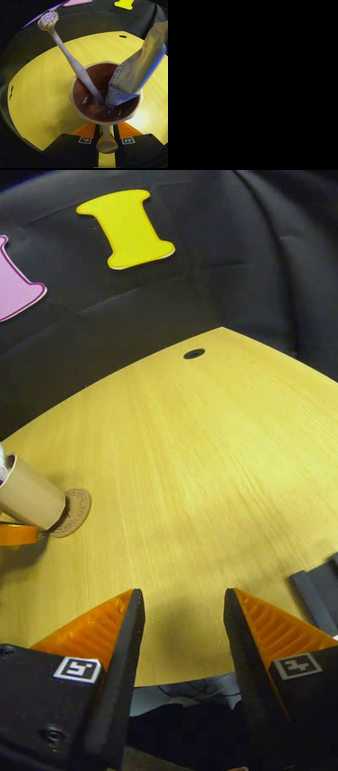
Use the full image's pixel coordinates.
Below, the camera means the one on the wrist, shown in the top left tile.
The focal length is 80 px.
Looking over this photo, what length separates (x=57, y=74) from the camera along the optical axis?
0.27 meters

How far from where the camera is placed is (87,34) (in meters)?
0.37

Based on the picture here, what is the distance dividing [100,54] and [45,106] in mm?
303

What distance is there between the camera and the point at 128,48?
27.3cm

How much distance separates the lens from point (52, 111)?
0.684 ft

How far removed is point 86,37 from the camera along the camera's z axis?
38.1 centimetres

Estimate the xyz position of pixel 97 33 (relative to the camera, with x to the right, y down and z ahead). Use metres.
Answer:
(0.052, -0.377, 0.379)

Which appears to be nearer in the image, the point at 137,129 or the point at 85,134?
the point at 85,134

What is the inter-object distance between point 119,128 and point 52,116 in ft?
0.65

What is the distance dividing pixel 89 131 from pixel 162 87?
0.28 meters

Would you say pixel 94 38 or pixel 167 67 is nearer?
pixel 167 67

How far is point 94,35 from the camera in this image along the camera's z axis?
382 millimetres

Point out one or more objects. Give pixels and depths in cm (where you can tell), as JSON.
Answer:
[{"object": "cup", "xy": [105, 93]}, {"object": "wooden desktop", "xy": [47, 81], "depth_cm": 26.9}, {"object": "toothbrush", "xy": [68, 56], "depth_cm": 6.8}, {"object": "toothpaste tube", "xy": [136, 70]}]

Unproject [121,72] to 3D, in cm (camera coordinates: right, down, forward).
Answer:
(3.5, -1.2, 6.4)

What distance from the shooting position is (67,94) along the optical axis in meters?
0.22

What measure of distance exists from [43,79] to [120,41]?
0.43m

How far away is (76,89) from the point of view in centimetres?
9.3

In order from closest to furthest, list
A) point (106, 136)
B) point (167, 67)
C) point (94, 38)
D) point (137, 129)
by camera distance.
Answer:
point (106, 136) < point (137, 129) < point (167, 67) < point (94, 38)
